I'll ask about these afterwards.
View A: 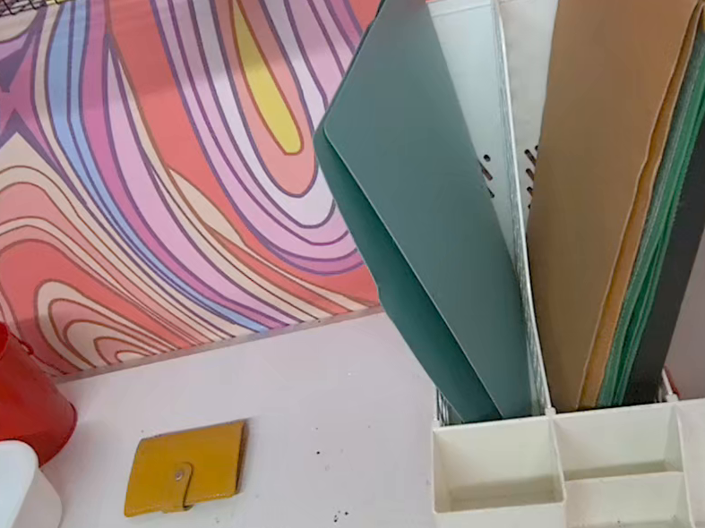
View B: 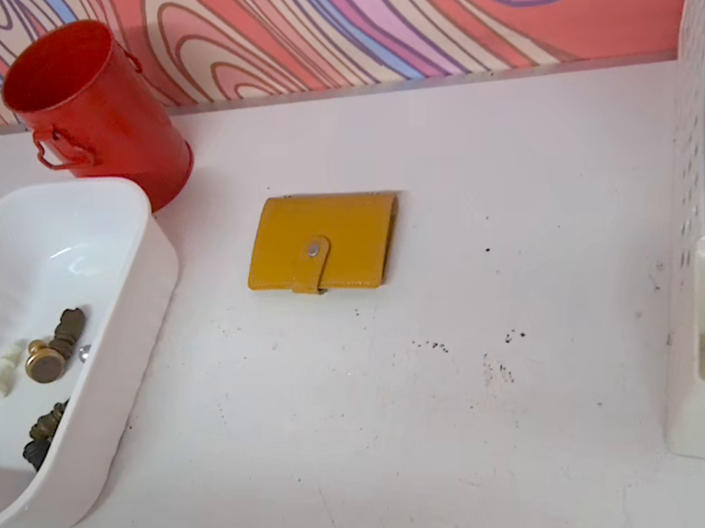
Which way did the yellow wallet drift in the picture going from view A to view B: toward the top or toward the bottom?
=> Toward the top.
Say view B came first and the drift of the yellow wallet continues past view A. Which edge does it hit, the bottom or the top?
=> The bottom.
